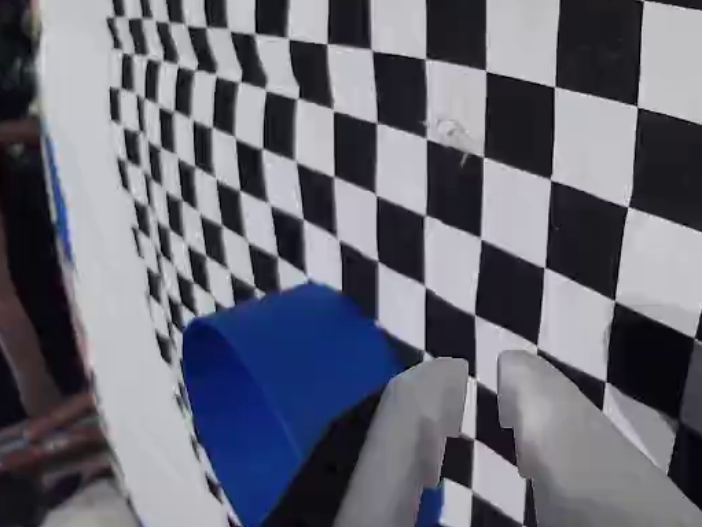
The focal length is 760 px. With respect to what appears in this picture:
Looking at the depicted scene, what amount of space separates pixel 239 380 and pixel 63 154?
12.65 inches

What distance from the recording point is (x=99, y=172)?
44.5 centimetres

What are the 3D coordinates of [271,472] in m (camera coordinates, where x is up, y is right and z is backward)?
(-0.082, -0.033, -0.285)

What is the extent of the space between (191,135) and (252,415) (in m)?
0.12

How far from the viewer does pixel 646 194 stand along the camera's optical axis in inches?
5.18

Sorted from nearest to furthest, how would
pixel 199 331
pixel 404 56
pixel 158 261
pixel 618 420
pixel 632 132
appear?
pixel 632 132
pixel 618 420
pixel 404 56
pixel 199 331
pixel 158 261

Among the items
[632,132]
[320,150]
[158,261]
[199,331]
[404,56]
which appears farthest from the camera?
[158,261]

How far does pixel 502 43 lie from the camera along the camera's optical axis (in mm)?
151

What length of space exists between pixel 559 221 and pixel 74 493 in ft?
4.67

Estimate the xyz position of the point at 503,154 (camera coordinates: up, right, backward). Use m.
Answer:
(0.024, 0.033, -0.160)

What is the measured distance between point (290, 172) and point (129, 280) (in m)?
0.25

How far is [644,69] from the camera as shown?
12.4 centimetres

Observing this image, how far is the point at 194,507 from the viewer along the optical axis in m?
0.50

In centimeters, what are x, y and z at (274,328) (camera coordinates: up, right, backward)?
(-1.9, -2.2, -21.5)

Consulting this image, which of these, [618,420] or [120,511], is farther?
[120,511]

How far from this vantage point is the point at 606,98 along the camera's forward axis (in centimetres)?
13.3

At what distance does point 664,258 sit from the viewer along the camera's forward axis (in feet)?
0.43

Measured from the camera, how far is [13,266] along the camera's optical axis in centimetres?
80.6

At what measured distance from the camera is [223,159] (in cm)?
27.8

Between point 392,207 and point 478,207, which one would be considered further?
point 392,207

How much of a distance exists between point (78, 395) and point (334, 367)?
2.236ft

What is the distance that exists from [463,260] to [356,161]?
4.6 cm

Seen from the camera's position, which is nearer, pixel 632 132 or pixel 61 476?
pixel 632 132
